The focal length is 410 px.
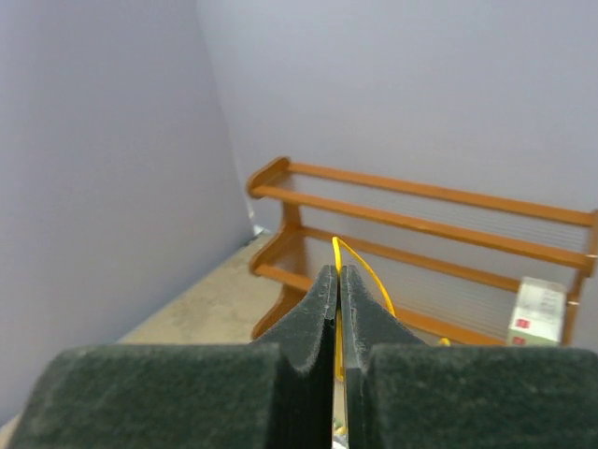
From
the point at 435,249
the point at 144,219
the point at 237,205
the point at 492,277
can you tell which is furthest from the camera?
the point at 237,205

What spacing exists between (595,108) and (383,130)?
0.310 metres

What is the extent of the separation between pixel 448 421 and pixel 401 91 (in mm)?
640

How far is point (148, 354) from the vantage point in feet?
0.116

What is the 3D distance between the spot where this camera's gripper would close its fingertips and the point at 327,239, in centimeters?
60.1

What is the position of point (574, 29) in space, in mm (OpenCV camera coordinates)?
(311, -222, 428)

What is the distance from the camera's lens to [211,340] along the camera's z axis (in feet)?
2.635

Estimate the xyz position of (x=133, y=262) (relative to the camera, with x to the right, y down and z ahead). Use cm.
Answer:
(-34.0, 7.9, 87.8)

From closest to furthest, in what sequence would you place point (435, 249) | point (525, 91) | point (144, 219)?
point (525, 91)
point (435, 249)
point (144, 219)

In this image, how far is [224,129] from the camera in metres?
0.965

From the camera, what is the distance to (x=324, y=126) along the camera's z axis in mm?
757

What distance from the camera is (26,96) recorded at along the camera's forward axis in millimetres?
672

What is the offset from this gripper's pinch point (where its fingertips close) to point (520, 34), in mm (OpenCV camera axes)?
(254, -249, 317)

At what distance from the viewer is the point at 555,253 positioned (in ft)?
1.383

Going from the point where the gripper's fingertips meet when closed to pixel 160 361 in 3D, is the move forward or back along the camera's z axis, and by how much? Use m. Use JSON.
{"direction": "back", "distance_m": 0.114}

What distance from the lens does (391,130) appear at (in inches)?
26.16

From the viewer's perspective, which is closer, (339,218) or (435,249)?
(435,249)

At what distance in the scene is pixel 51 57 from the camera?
0.682m

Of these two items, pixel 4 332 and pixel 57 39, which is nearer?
pixel 57 39

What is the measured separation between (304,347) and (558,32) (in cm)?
53.1

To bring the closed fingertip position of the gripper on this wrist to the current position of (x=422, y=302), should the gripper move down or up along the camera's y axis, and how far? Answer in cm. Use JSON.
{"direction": "down", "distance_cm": 10.9}

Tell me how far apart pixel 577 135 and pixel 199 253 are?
80.8 cm

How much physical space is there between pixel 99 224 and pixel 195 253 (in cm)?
23.9

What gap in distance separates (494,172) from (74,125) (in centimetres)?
69.3

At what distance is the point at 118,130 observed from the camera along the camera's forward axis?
2.583 ft

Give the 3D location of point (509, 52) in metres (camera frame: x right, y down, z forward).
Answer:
(0.264, -0.216, 0.484)
